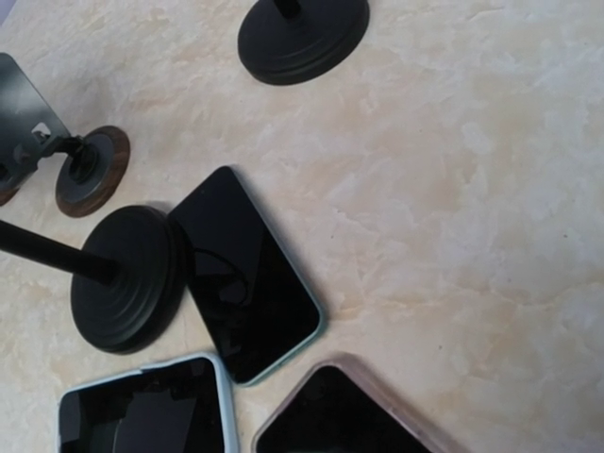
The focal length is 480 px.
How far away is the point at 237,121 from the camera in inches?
14.52

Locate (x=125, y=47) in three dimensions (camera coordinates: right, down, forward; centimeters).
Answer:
(-18.7, -19.5, 49.1)

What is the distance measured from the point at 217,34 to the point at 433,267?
0.983 ft

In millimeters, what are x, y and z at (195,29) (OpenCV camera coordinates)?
(-99, -192, 445)

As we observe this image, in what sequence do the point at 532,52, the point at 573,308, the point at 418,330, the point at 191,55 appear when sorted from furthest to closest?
the point at 191,55, the point at 532,52, the point at 418,330, the point at 573,308

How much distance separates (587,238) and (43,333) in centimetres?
40.7

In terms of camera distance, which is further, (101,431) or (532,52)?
(101,431)

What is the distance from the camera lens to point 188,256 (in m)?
0.327

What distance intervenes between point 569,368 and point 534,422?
3.1cm

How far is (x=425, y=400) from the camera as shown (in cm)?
23.5

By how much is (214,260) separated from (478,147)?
0.182 metres

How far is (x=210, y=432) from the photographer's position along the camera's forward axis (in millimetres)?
267

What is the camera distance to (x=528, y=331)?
0.740 ft

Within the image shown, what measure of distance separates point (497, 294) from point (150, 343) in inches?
9.01

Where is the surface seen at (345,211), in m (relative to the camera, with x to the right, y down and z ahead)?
(0.030, -0.009, 0.298)

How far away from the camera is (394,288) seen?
0.266 meters

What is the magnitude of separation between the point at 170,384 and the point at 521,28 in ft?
1.074

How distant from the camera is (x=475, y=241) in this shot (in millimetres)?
255

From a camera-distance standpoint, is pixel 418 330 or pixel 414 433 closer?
pixel 414 433

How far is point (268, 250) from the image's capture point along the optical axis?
0.299m

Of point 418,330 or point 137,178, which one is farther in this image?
point 137,178

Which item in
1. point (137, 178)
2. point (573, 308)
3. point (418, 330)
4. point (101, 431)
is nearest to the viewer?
point (573, 308)

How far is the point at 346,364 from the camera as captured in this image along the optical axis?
260mm
